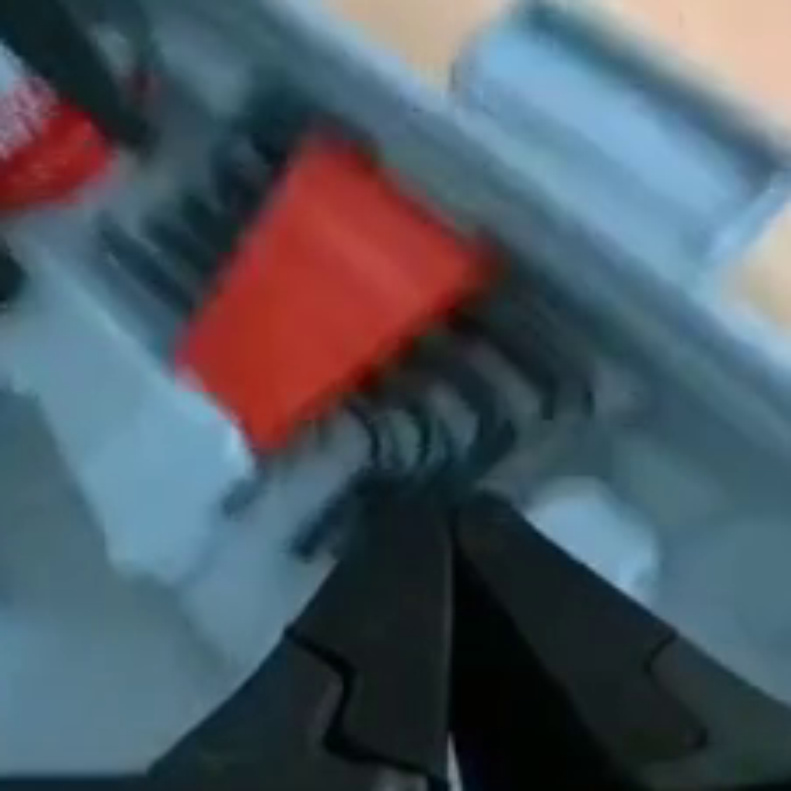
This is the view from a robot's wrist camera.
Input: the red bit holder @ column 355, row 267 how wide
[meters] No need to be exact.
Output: about 0.03 m
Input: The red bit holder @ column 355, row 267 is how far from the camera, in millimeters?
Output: about 140 mm
